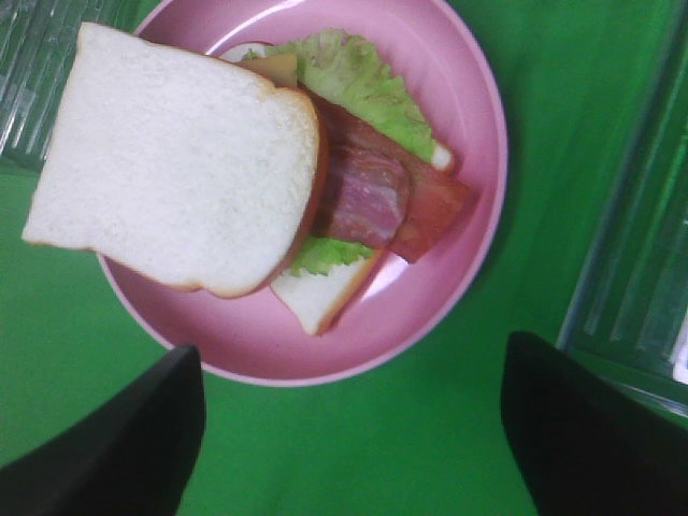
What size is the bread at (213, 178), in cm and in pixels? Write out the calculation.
Real size ≈ 12.9 cm
Endpoints: (53, 131), (315, 208)
Size in the image = √((315 − 53)² + (208 − 131)²) = 273 px
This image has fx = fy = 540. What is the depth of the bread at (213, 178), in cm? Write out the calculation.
Distance from the camera = focal length × real size / size in the image = 540 × 12.9 / 273 = 25.5 cm
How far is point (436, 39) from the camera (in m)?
0.25
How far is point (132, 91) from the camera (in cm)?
24.3
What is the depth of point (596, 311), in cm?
24.6
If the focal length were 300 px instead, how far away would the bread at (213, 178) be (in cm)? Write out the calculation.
Distance from the camera = focal length × real size / size in the image = 300 × 12.9 / 273 = 14.2 cm
